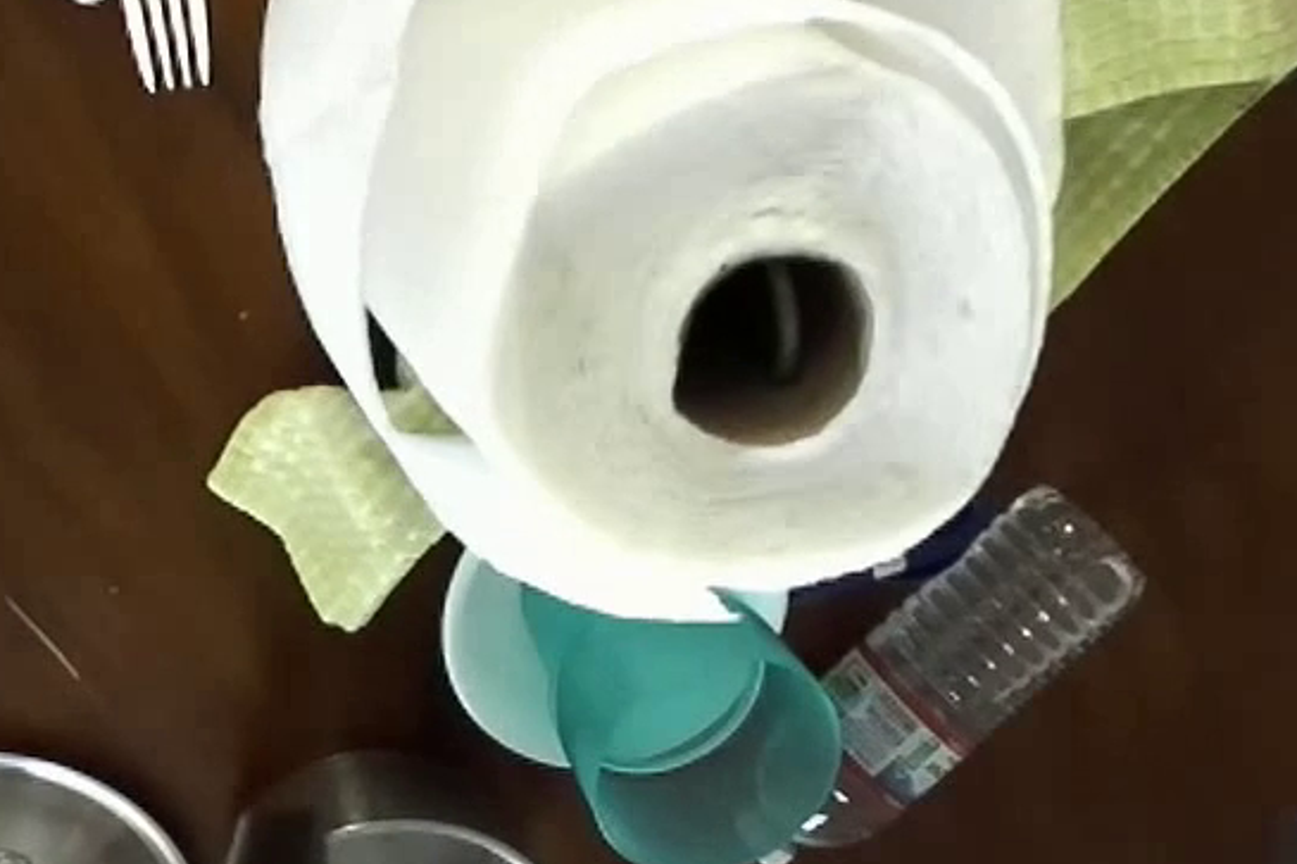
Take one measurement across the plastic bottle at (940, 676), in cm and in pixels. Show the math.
Real span ≈ 6.2 cm
Edge pixels: (887, 617), (991, 732)
Apparent span = √((991 − 887)² + (732 − 617)²) = 155 px
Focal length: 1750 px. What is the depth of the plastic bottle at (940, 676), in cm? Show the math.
Depth = focal length × real span / apparent span = 1750 × 6.2 / 155 = 70.0 cm
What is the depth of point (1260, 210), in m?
0.688
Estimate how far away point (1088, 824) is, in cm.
83.2
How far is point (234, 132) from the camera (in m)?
0.597
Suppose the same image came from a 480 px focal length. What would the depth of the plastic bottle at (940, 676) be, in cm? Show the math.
Depth = focal length × real span / apparent span = 480 × 6.2 / 155 = 19.2 cm
